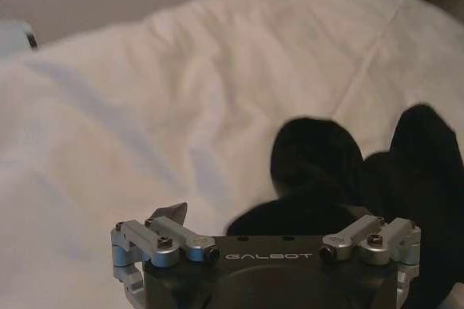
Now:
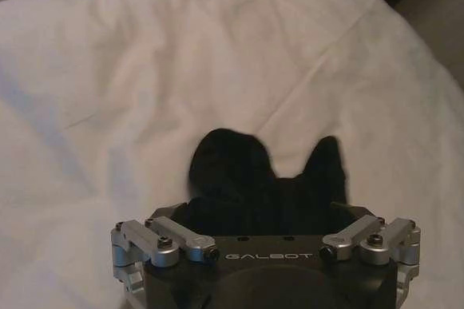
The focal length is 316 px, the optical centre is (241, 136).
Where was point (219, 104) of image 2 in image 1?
[284, 100]
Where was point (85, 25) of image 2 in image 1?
[148, 43]
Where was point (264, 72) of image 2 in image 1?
[320, 67]
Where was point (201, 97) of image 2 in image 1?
[266, 95]
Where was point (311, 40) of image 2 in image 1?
[355, 36]
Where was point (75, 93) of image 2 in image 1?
[150, 101]
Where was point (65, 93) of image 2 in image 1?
[141, 102]
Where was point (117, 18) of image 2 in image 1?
[174, 35]
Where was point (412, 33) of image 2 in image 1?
[453, 20]
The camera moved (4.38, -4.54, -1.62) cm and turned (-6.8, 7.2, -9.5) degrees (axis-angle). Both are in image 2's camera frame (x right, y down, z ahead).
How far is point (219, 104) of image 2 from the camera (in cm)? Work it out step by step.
Same point in image 1: (284, 100)
Lens distortion: small
Without the rotation = (284, 100) rotated by (6.8, -7.2, 9.5) degrees = (253, 66)
Shift in y = 66 − 104 = -38 px
Pixels from centre = 66 − 136 = -70 px
Depth = (focal length × move down − pixels from centre × move ahead) ÷ shift = (316 × (-4.54) − (-70) × (-1.62)) ÷ (-38) = (-1434.64 − 113.4) ÷ (-38) = -1548.04 ÷ (-38) = 40.7 cm
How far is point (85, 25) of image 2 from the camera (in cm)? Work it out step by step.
Same point in image 1: (148, 43)
Lens distortion: small
Without the rotation = (148, 43) rotated by (6.8, -7.2, 9.5) degrees = (119, -24)
Shift in y = -24 − 25 = -49 px
Pixels from centre = -24 − 136 = -160 px
Depth = (focal length × move down − pixels from centre × move ahead) ÷ shift = (316 × (-4.54) − (-160) × (-1.62)) ÷ (-49) = (-1434.64 − 259.2) ÷ (-49) = -1693.84 ÷ (-49) = 34.6 cm
